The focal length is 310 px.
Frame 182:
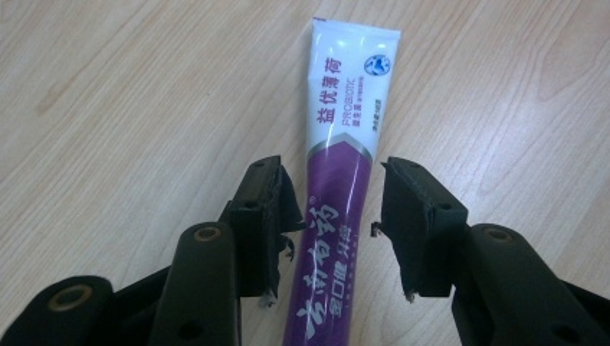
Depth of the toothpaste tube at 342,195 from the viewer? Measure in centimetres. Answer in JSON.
{"estimate_cm": 13.5}
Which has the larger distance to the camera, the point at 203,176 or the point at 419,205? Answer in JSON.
{"estimate": "point at 203,176"}
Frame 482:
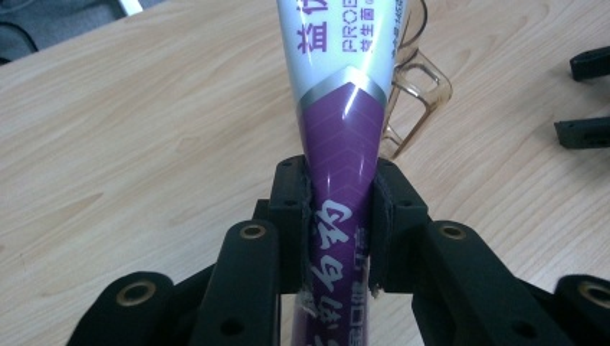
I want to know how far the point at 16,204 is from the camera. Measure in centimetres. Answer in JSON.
{"estimate_cm": 23.7}
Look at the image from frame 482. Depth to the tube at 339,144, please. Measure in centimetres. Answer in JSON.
{"estimate_cm": 8.4}
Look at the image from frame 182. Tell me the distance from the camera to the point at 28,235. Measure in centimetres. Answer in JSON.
{"estimate_cm": 16.8}
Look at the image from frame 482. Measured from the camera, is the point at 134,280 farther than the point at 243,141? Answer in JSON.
{"estimate": false}
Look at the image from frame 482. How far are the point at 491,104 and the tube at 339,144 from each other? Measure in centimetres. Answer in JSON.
{"estimate_cm": 24.6}
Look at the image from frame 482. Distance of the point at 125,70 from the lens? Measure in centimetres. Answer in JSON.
{"estimate_cm": 30.0}
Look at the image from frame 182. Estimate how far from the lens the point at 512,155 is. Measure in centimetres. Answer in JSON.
{"estimate_cm": 16.0}
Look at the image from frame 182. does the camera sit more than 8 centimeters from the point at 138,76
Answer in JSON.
{"estimate": true}
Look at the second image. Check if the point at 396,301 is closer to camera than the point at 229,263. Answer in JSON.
{"estimate": false}
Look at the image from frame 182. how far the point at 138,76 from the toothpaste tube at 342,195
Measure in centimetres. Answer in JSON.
{"estimate_cm": 13.3}
